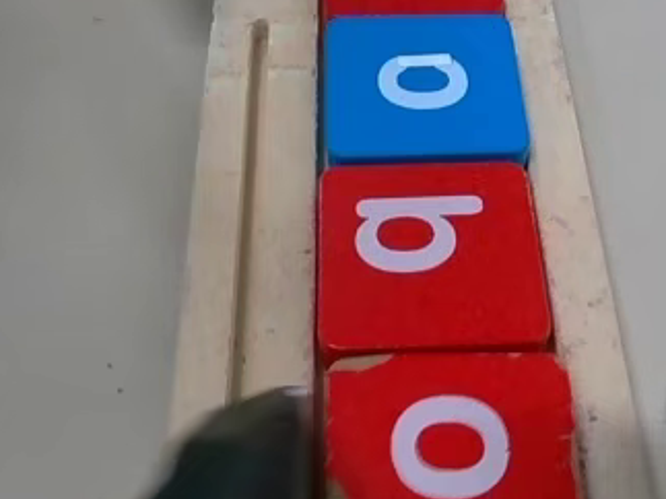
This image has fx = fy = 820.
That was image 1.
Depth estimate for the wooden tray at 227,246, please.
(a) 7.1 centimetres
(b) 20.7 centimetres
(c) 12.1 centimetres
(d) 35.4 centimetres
c
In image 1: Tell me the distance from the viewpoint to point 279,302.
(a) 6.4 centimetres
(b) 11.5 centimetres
b
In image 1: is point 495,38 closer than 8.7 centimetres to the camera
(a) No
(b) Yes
a
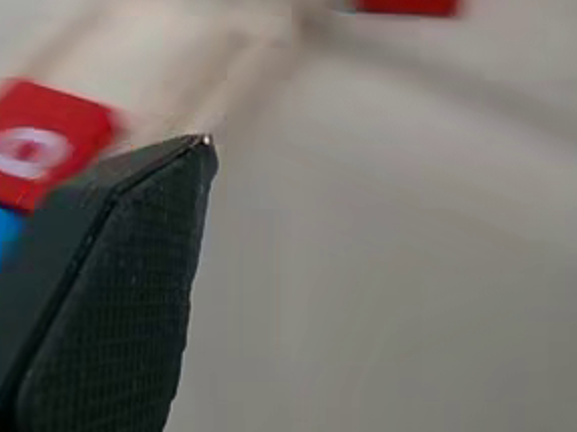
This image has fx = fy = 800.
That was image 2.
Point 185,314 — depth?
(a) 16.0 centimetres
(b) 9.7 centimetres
b
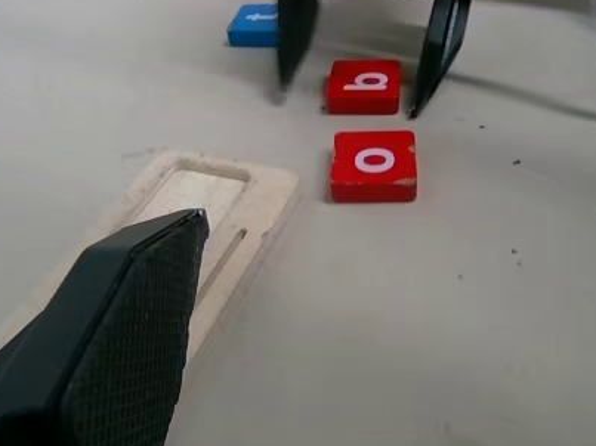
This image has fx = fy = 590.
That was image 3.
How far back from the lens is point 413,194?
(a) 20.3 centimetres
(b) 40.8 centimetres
a
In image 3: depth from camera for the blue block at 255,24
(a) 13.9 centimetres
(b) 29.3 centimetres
b
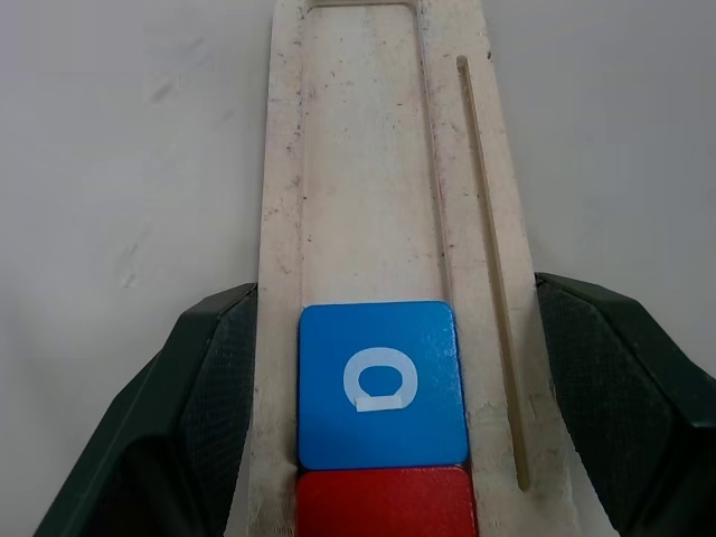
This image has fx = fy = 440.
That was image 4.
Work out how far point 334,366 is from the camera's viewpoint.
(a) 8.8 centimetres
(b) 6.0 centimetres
a
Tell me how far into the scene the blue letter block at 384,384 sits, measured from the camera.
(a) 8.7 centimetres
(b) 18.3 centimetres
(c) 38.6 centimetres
a
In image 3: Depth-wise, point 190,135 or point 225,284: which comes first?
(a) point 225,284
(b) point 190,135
a
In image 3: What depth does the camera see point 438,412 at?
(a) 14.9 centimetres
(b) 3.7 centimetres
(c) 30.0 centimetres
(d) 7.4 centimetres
a
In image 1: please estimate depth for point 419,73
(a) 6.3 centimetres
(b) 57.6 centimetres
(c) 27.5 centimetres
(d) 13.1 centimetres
d
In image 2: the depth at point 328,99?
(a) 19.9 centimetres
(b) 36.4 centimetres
a
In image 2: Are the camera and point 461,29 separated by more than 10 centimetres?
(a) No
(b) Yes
b
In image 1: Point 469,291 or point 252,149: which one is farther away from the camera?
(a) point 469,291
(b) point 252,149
b
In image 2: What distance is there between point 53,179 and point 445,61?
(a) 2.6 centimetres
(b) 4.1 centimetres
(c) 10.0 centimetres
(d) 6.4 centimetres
c
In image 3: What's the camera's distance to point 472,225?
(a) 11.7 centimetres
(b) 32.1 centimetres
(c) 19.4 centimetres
c
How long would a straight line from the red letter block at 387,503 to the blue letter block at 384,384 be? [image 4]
2.1 centimetres
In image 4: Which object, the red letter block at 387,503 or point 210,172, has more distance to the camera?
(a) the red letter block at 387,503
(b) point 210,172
b
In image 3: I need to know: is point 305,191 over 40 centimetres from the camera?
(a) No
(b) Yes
a
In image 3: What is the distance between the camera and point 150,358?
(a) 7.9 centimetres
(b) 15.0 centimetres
a
